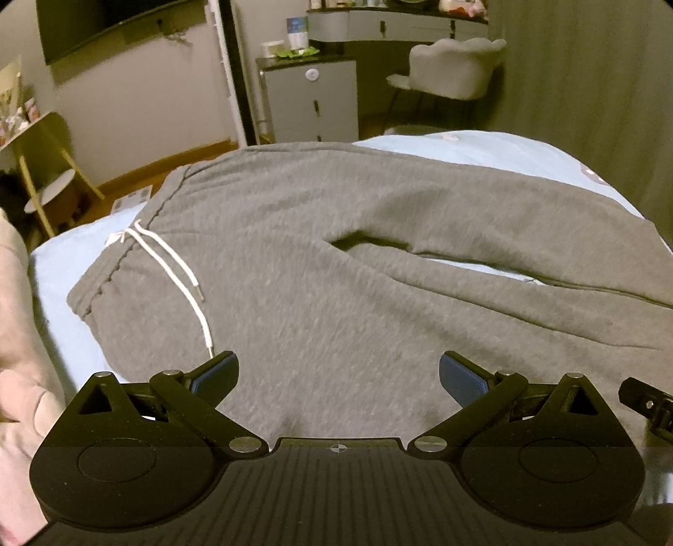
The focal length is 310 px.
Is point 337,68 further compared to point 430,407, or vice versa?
point 337,68

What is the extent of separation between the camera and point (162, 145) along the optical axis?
4.758 ft

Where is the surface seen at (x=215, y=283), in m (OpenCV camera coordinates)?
(-0.128, 0.008, 0.311)

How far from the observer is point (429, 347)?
0.26 m

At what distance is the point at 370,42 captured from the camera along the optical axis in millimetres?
1120

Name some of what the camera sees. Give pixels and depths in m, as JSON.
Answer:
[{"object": "bed", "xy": [483, 147], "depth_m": 0.539}]

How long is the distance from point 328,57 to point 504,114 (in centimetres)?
86.9

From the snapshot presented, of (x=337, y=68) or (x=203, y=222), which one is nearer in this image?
(x=203, y=222)

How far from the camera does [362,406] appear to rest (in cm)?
23.1

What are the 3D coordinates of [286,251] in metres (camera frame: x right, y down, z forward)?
(-0.053, -0.025, 0.317)

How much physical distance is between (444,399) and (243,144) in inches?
57.74

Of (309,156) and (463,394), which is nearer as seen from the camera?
(463,394)

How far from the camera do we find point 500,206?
376mm

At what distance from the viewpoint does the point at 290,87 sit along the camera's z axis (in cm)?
111.3

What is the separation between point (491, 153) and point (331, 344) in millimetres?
490

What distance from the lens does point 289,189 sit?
403mm

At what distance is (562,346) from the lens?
0.26 metres

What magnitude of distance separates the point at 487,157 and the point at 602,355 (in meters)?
0.41
